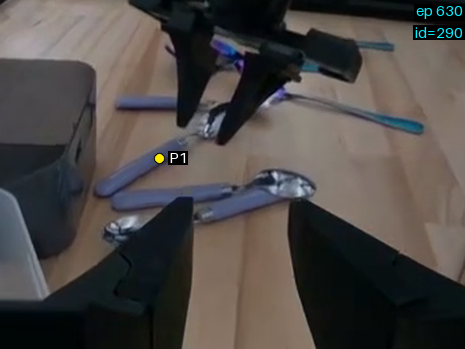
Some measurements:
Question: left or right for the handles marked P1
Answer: left

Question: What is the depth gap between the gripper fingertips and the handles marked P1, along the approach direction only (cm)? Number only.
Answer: 25.5

